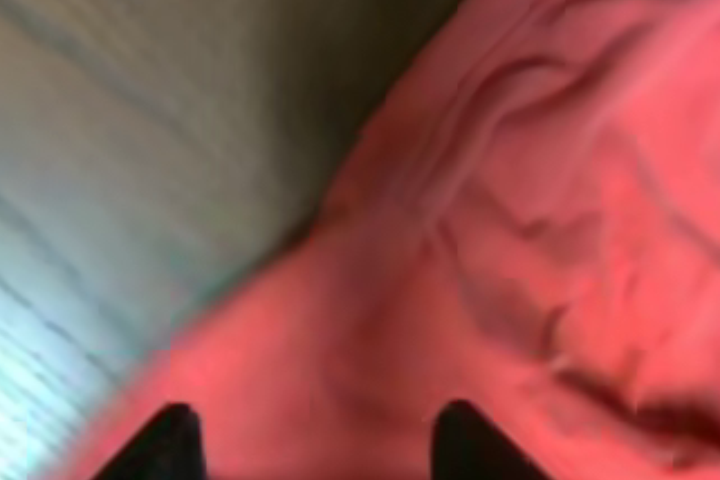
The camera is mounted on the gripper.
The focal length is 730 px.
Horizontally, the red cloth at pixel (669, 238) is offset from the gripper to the right.
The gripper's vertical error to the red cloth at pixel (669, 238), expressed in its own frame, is 9 centimetres down.
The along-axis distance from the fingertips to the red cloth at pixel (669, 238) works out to 20 centimetres.
